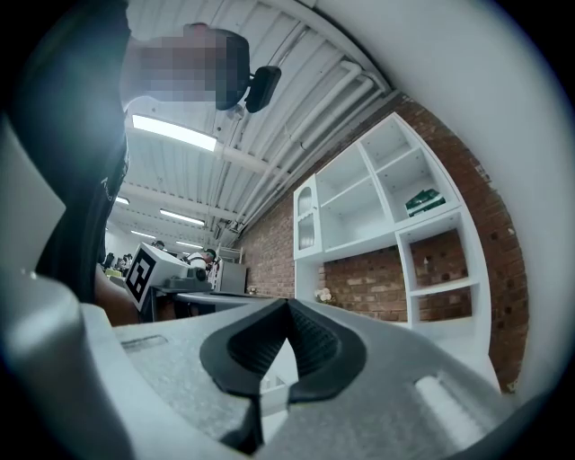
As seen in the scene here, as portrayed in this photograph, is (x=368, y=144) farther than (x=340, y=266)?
No

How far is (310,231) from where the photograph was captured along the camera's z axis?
0.976 m

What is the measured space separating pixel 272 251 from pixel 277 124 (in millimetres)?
1872

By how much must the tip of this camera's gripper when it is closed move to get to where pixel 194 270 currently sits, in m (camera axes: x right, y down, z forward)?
(-0.134, 0.008, 0.068)

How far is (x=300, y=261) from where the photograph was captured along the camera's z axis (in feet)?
3.514

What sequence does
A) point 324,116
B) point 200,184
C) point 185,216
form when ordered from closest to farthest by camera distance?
point 324,116, point 200,184, point 185,216

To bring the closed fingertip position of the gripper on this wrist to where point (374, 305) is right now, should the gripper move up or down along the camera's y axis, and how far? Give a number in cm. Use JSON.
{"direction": "down", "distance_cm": 43.6}

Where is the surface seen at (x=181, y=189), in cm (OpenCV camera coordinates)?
(-253.6, -95.7, 264.3)

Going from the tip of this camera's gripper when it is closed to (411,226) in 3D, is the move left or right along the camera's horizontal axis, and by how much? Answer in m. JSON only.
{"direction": "right", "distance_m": 0.497}

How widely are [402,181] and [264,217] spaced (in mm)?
2539

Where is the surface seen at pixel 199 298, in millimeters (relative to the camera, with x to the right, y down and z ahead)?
(-92, 70, 115)

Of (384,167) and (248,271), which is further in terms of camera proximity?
(248,271)

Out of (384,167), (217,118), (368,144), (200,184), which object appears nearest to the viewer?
(384,167)

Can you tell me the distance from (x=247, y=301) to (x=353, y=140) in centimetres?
166.7

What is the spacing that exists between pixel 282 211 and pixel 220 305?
2174 mm

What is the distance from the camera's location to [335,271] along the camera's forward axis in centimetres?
107.3

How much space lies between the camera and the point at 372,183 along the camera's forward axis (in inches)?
27.39

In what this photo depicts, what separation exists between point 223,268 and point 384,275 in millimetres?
2757

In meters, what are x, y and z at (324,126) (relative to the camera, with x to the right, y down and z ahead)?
(0.373, -1.084, 1.202)

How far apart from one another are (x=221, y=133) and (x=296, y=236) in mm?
1843

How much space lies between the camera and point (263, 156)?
206.1cm

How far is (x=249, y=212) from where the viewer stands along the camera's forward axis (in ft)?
9.680

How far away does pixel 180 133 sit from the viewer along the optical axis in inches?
45.83

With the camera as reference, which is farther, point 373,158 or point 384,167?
point 373,158

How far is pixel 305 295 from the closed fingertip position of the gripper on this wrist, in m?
0.997

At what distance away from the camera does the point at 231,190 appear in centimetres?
279.3

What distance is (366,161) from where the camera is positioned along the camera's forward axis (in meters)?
0.690
